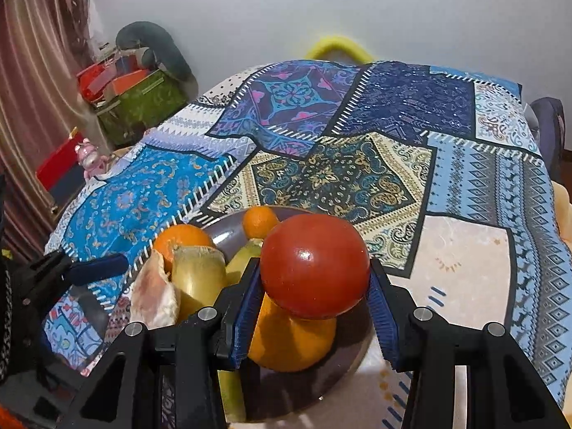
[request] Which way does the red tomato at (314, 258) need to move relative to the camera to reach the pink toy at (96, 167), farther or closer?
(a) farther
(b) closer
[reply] (a) farther
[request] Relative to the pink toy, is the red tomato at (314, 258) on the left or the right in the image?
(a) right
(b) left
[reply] (a) right
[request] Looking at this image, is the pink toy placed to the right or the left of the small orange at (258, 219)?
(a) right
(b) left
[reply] (b) left
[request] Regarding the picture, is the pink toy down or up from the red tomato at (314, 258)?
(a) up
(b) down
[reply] (a) up
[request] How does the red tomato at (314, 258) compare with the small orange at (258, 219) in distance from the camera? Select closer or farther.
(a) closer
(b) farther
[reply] (a) closer
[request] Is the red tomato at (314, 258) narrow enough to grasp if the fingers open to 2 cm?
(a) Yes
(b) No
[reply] (b) No
